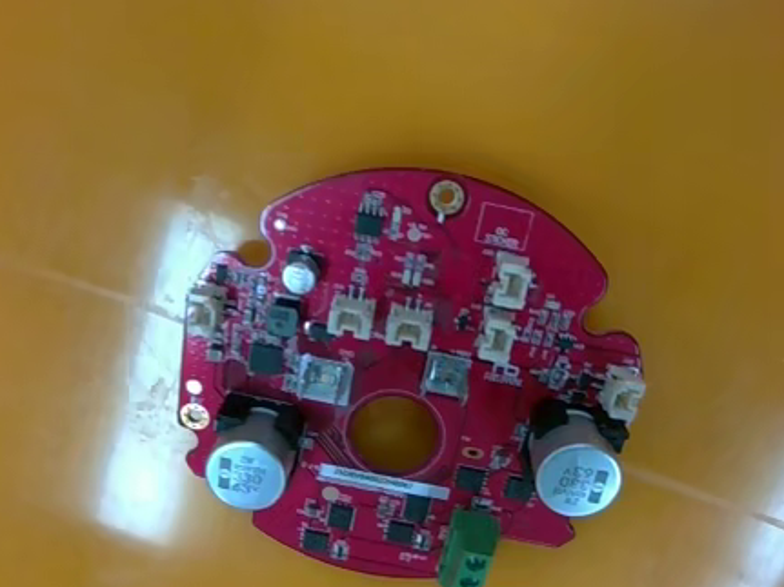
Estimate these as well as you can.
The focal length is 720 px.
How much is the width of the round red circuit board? 88 mm.
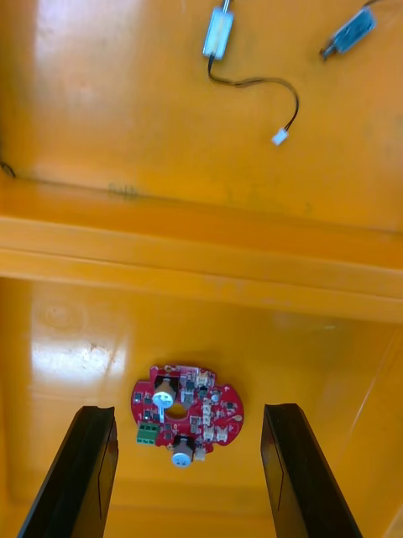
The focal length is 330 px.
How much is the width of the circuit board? 93 mm.
